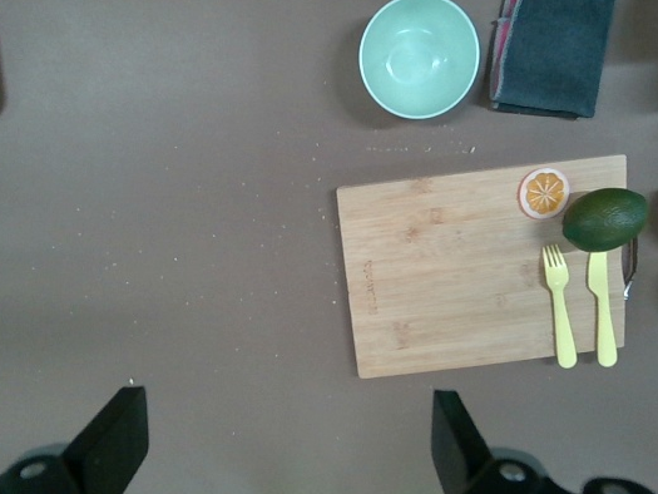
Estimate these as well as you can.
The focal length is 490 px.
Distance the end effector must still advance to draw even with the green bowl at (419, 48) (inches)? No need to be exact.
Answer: 15 in.
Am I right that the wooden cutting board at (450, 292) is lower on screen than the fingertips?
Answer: No.
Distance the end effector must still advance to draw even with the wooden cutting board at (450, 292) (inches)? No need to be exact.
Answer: 16 in.
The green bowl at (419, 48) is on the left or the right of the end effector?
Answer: Right.
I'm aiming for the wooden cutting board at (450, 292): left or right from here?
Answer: Right.
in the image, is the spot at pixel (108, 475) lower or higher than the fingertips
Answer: Lower.
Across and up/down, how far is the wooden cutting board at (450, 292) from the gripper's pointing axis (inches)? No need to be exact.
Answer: Right 6 in, down 3 in.
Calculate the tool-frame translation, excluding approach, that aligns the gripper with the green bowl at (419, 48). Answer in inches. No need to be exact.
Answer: Right 4 in, up 8 in.
